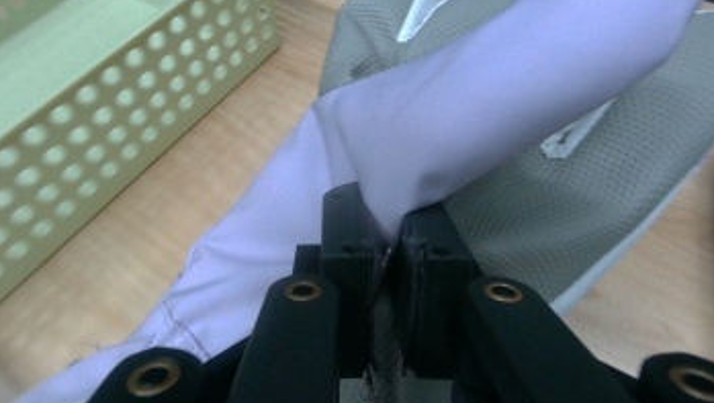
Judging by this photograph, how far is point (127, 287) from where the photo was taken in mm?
226

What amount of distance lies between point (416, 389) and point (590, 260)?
0.048 meters

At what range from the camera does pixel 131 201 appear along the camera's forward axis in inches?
9.95

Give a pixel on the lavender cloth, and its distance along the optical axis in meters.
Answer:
[473, 119], 0.080 meters

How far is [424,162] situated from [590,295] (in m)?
0.176

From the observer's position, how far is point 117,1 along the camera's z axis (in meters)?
0.354

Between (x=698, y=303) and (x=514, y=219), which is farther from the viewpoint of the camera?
(x=698, y=303)

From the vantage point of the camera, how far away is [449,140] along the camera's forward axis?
0.270ft

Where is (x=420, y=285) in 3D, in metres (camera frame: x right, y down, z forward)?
(0.011, 0.015, 0.078)

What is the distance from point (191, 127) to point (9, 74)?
161mm

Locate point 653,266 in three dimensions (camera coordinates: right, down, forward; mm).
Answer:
(147, 32, 227)

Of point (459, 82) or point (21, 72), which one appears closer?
point (459, 82)

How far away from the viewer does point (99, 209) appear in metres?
0.246

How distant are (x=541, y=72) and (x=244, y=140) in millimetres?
224

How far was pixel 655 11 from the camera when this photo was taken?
0.070 m

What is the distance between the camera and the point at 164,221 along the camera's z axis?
0.246 metres

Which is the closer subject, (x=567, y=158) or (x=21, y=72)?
(x=567, y=158)

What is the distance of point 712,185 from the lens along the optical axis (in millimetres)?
250
